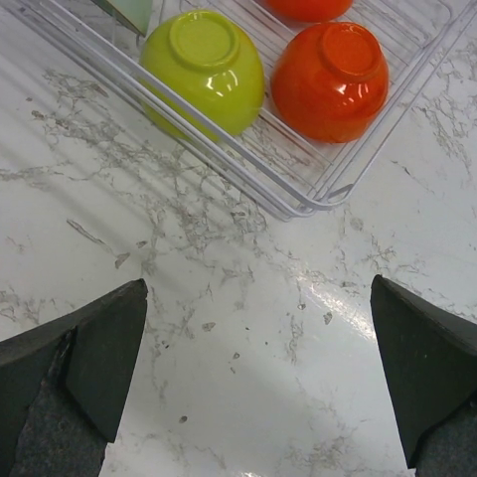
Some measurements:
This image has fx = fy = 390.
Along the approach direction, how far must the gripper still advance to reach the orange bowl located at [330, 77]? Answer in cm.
22.4
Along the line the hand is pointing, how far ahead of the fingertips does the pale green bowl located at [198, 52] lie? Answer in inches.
8.5
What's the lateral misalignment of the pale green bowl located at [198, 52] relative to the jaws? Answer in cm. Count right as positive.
-4.6
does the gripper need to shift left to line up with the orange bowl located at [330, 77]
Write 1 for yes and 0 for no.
0
